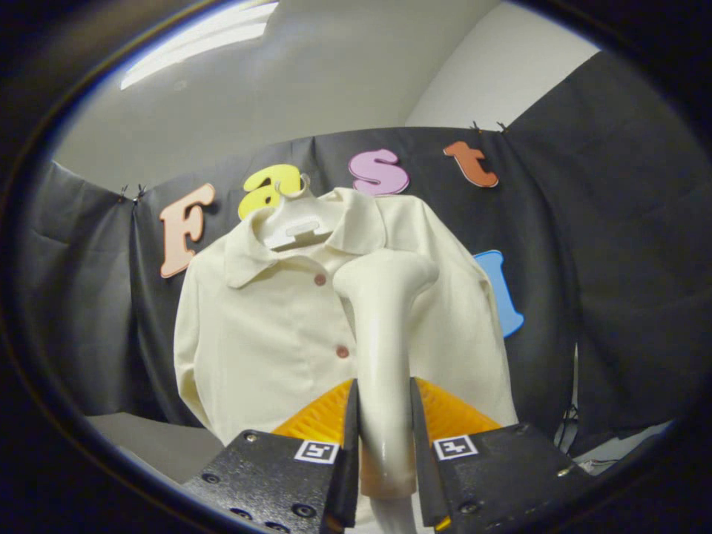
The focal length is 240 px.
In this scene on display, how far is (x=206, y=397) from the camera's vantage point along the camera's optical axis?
0.722 ft

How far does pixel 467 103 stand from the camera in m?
1.207

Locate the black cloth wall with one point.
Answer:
[611, 245]

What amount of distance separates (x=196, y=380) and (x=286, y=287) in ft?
0.632

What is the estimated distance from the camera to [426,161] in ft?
2.697

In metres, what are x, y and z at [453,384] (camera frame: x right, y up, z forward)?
(0.114, -0.163, 0.244)

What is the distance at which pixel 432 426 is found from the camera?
0.078 meters

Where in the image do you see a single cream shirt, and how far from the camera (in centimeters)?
[262, 334], 26.2 centimeters

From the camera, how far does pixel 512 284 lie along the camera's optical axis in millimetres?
644

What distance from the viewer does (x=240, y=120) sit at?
4.935 feet

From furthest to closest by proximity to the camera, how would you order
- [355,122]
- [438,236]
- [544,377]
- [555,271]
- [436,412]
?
1. [355,122]
2. [555,271]
3. [544,377]
4. [438,236]
5. [436,412]

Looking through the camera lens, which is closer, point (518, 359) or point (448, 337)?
point (448, 337)

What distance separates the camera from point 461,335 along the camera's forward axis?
0.881 feet

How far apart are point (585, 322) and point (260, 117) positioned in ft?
8.471

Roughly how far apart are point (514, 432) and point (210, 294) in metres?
0.343

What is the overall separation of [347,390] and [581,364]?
1001mm

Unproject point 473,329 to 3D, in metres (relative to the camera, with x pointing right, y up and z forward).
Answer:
(0.145, -0.090, 0.269)

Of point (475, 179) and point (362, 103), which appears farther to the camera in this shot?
point (362, 103)

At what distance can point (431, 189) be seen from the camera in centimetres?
77.0
